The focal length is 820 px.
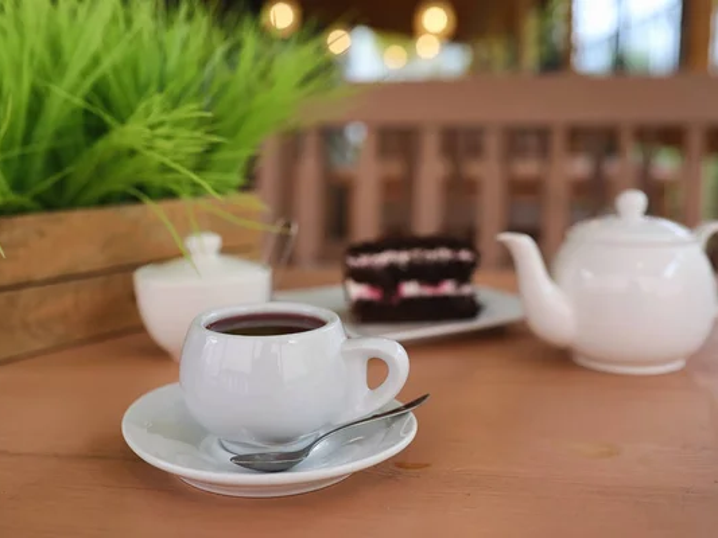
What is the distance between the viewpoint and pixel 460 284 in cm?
89

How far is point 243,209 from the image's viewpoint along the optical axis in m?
1.00

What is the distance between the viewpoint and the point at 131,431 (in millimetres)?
531

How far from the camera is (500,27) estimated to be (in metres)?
8.48

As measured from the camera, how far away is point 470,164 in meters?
2.85

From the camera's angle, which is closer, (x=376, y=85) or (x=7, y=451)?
(x=7, y=451)

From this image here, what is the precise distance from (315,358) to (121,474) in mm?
142

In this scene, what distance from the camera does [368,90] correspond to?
4.89 feet

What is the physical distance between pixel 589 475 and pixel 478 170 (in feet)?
7.42

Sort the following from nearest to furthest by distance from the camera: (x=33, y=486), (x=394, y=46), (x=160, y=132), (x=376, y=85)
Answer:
(x=33, y=486) → (x=160, y=132) → (x=376, y=85) → (x=394, y=46)

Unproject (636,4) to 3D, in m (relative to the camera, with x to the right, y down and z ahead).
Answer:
(2.48, -2.36, 7.40)

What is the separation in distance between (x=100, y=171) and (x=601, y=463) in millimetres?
545

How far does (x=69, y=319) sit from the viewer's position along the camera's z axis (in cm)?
82

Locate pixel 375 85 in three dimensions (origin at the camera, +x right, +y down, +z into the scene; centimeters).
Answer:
(2, -27, 122)

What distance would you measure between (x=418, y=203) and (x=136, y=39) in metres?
0.84

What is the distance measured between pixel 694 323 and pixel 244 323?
0.42m

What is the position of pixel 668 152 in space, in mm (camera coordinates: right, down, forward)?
(1836, -691, 4916)

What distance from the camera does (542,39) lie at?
793 cm

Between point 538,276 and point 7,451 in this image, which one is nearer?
point 7,451

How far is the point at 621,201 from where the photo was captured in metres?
0.77

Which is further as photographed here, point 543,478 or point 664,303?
point 664,303

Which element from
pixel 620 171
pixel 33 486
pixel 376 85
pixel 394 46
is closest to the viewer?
pixel 33 486

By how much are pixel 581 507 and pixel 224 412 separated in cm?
21
